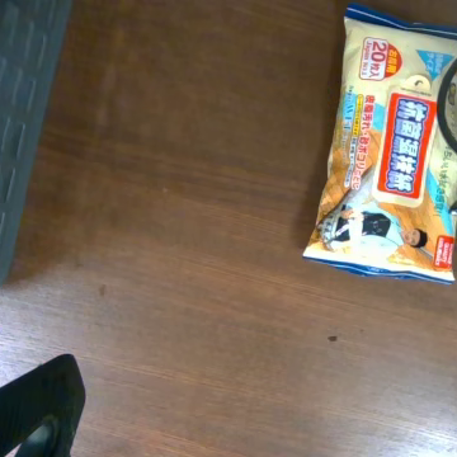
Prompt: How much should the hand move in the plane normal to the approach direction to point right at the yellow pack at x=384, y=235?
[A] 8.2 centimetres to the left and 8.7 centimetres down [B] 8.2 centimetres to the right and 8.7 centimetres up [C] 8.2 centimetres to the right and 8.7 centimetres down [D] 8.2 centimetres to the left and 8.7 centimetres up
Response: [C]

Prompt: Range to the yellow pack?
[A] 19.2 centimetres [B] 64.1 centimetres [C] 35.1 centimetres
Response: [C]

